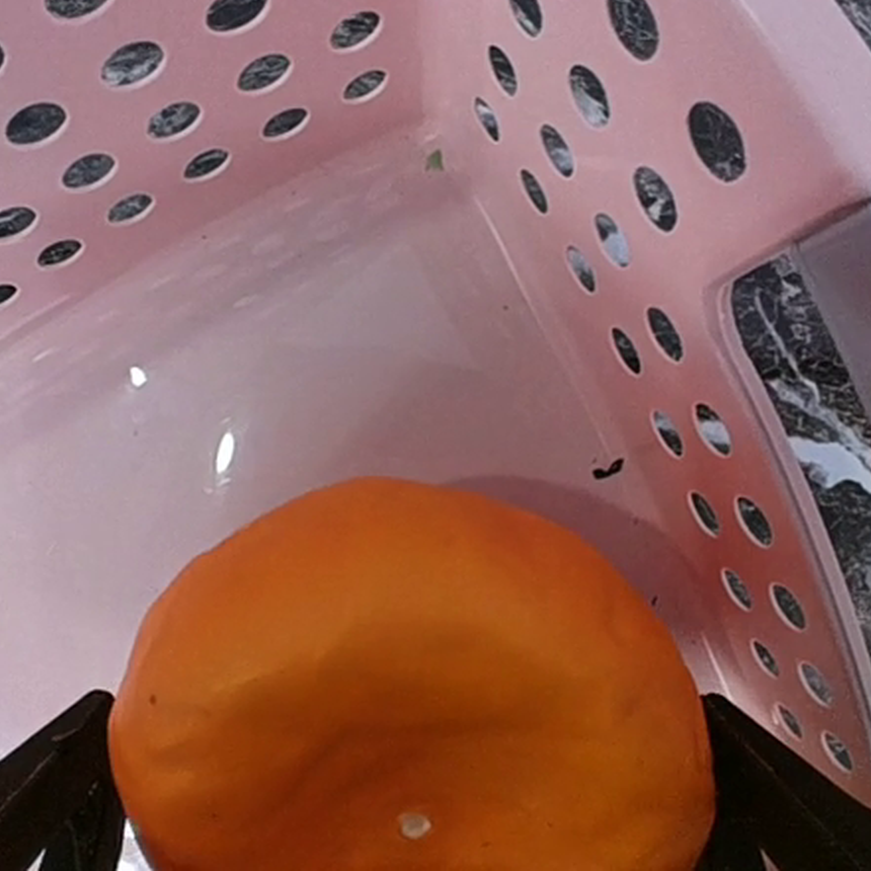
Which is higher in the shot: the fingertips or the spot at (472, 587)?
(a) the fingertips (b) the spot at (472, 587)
(b) the spot at (472, 587)
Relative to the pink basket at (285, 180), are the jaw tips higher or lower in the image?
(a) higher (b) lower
(b) lower
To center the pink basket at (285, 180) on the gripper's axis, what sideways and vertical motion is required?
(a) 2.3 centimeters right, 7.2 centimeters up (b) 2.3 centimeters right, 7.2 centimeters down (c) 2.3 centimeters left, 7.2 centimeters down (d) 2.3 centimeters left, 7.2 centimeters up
(d) 2.3 centimeters left, 7.2 centimeters up
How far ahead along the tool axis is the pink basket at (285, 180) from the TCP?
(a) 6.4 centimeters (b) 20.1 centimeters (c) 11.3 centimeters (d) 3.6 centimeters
(a) 6.4 centimeters
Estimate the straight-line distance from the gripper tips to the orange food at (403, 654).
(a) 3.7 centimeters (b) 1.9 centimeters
(a) 3.7 centimeters
